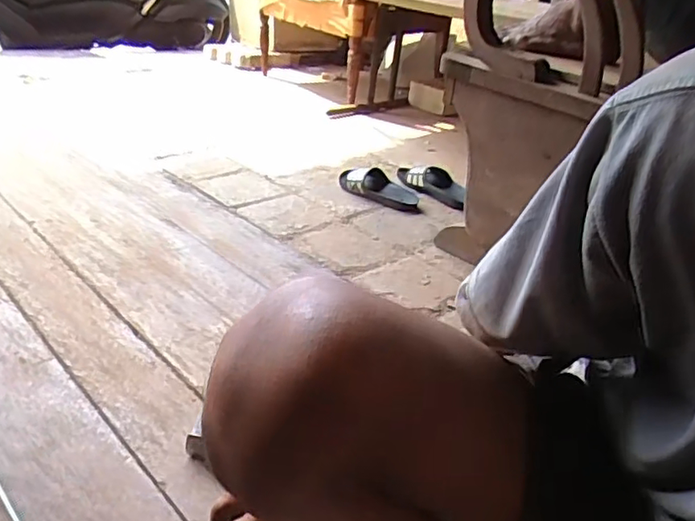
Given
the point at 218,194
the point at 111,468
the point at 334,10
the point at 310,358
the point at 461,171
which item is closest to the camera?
the point at 310,358

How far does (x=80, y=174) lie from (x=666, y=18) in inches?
54.66

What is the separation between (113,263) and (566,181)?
1.056m

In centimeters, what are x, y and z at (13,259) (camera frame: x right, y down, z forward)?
(-66.6, -0.2, 116.9)

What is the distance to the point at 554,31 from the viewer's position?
1.093m

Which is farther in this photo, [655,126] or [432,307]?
[432,307]

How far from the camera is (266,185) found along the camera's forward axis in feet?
5.305

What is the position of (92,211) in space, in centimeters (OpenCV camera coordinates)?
(-60.6, -11.8, 139.7)

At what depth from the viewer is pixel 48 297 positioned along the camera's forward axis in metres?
1.060

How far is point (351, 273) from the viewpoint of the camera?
4.060 feet

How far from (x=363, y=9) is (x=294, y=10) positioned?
14.43 inches

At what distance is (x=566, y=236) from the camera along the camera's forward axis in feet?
1.076

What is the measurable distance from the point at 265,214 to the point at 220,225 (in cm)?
11.8

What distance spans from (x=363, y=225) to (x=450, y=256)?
0.241 meters

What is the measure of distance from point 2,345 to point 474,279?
82.2 cm

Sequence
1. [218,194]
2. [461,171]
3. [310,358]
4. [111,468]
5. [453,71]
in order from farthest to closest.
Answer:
[461,171] → [218,194] → [453,71] → [111,468] → [310,358]

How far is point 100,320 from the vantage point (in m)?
1.013

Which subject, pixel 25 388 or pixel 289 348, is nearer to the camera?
pixel 289 348

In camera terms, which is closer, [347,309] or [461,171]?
[347,309]

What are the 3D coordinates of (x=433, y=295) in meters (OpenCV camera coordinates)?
(0.176, 0.071, 1.192)

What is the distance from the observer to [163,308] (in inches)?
41.97

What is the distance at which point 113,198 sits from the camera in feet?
4.820

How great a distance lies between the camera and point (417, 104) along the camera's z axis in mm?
2569
